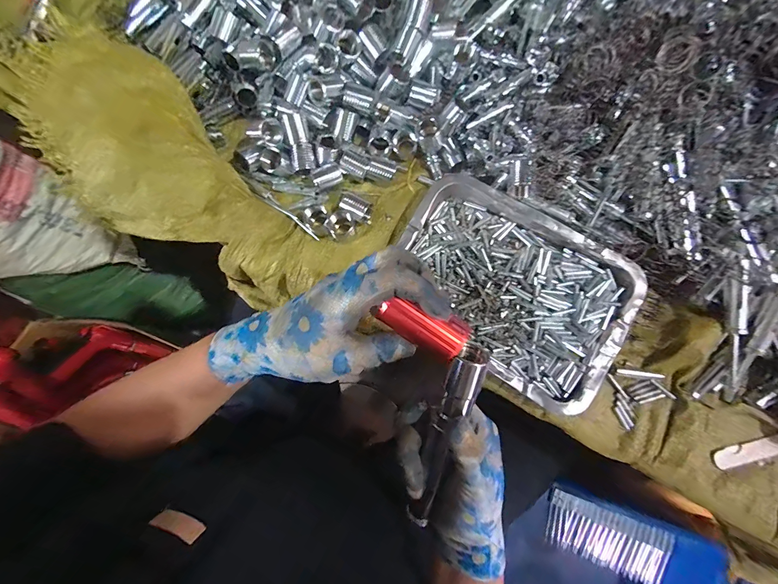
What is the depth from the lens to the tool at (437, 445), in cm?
26.3
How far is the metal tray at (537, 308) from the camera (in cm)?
37.2
